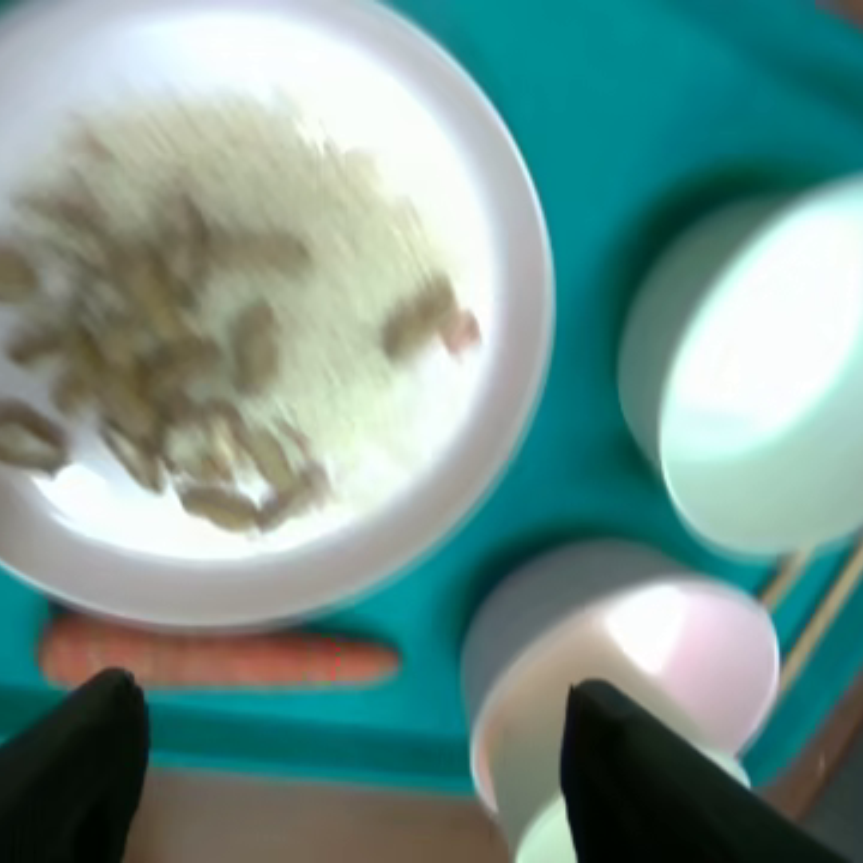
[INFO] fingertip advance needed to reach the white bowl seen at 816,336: 8 inches
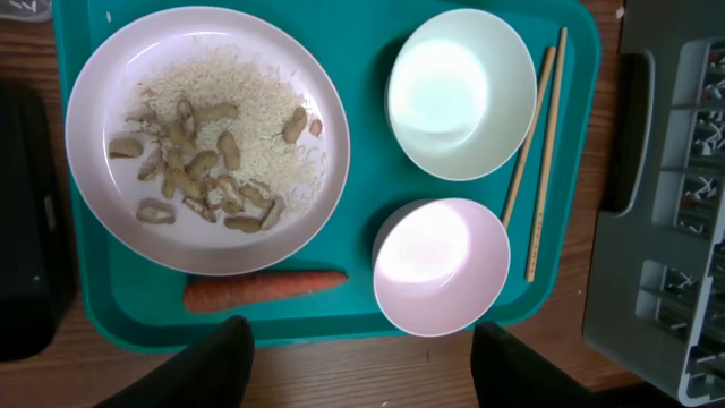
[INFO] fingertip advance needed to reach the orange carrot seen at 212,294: 6 inches
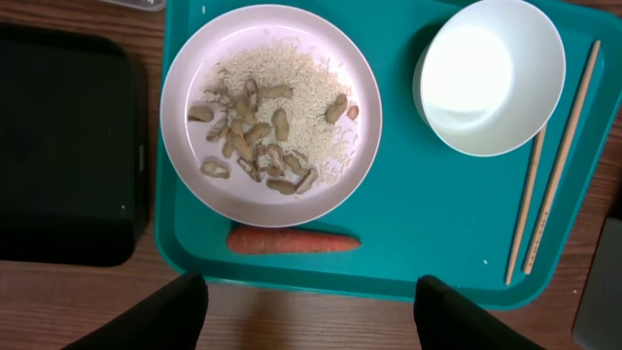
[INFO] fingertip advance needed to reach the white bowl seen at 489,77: 9 inches
